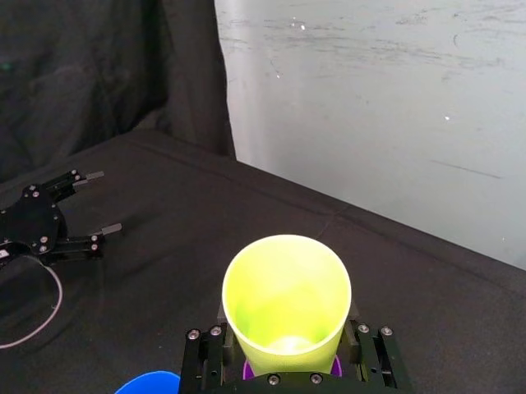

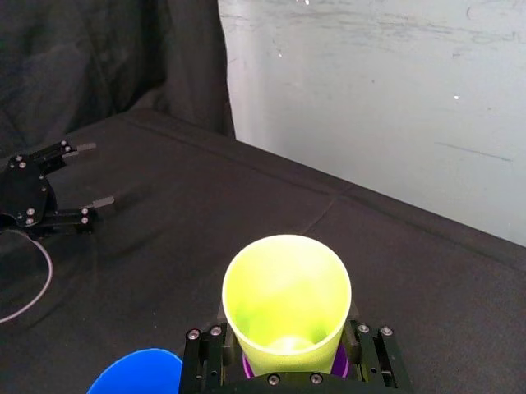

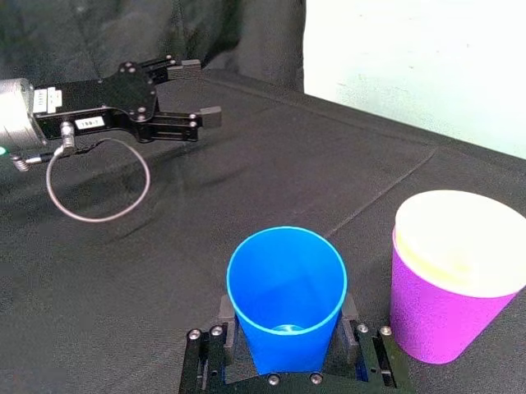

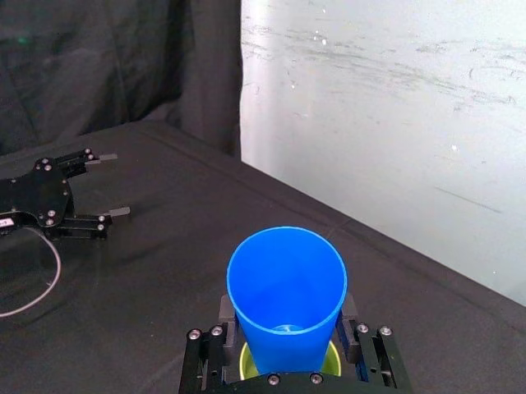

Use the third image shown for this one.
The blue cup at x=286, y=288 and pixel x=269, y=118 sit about 37.1cm from each other.
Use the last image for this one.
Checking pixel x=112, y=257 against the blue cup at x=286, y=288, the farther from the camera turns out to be pixel x=112, y=257.
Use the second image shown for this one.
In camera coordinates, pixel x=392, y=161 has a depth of 69.7cm.
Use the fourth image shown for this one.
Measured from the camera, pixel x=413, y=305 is 35.1cm away.
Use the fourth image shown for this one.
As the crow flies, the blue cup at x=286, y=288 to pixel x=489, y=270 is 60.8cm.
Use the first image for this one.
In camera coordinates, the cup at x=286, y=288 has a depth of 17.7cm.
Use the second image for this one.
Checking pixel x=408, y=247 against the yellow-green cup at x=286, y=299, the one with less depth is the yellow-green cup at x=286, y=299.
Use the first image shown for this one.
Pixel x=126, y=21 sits 67.3cm from the camera.
